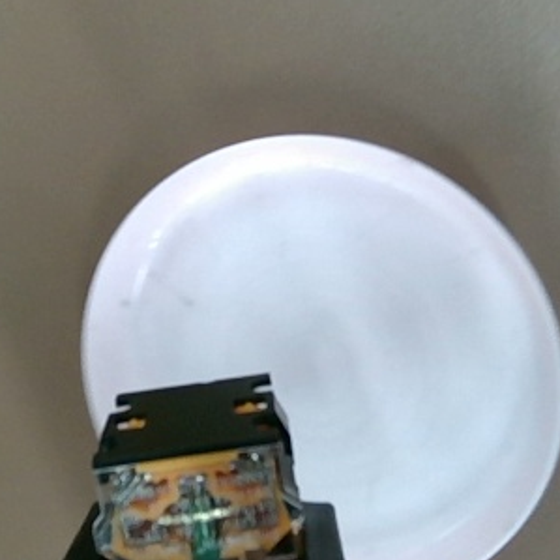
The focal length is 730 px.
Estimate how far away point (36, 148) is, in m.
0.306
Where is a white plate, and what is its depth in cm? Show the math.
Pixel: (324, 263)
Edge pixels: (124, 221), (555, 462)
Size in pixels = √((555 - 124)² + (462 - 221)²) = 494 px
Real size ≈ 18.1 cm
Distance from the camera = focal length · real size / size in pixels = 730 · 18.1 / 494 = 26.7 cm
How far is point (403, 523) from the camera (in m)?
0.284
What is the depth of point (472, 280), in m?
0.254
